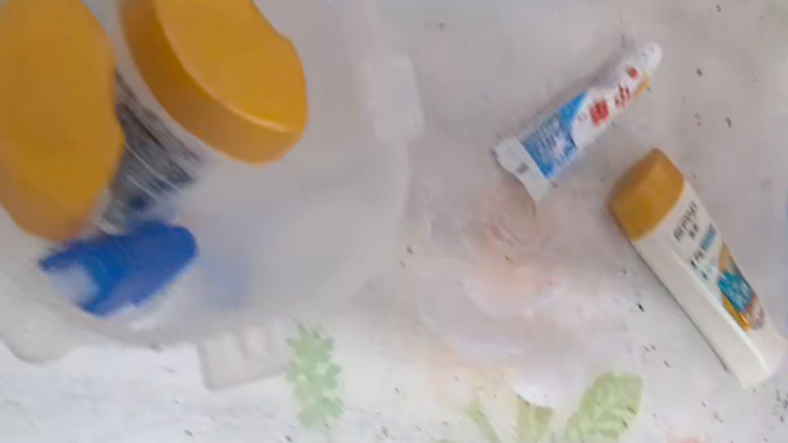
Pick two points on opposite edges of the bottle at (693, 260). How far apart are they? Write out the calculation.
True size ~ 12.1 cm
Endpoints: (629, 169), (772, 372)
Size in the image = sqrt((772 - 629)**2 + (372 - 169)**2) = 248 px
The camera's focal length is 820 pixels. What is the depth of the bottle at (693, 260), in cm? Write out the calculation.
Depth = focal length * true size / size in the image = 820 * 12.1 / 248 = 40.0 cm
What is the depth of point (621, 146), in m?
0.400
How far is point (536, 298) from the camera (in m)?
0.358
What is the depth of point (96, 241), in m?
0.161
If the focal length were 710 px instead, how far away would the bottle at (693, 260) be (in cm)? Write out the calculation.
Depth = focal length * true size / size in the image = 710 * 12.1 / 248 = 34.6 cm
